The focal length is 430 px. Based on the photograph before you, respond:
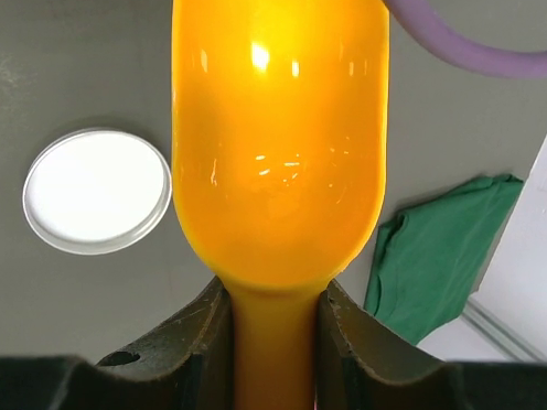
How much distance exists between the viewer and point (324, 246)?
108 millimetres

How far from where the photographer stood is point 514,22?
40.4cm

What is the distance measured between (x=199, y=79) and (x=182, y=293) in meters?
0.278

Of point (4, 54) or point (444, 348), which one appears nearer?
point (4, 54)

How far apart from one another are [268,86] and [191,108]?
0.020 metres

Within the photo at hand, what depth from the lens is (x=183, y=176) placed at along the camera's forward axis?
0.358 ft

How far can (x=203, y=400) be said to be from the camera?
74 millimetres

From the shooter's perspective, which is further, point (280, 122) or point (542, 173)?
point (542, 173)

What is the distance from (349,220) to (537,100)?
0.511m

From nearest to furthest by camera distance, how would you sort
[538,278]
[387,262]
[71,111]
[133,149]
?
[71,111] < [133,149] < [387,262] < [538,278]

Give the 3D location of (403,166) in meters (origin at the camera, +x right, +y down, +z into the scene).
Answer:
(0.130, -0.038, 0.430)

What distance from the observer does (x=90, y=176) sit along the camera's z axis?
26.1cm

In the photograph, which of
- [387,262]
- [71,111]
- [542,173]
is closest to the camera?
[71,111]

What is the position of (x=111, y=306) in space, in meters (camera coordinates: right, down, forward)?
(-0.121, 0.076, 0.324)

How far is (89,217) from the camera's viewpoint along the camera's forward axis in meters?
0.275

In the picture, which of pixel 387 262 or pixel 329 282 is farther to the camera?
pixel 387 262

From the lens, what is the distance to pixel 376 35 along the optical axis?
106 millimetres

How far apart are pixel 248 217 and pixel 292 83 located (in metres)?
0.033

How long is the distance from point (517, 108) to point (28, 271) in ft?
1.678

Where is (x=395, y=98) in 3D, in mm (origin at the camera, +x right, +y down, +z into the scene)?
(106, -92, 372)

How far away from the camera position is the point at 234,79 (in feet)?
0.333

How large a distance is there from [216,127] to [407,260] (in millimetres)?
430

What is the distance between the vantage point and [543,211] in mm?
599
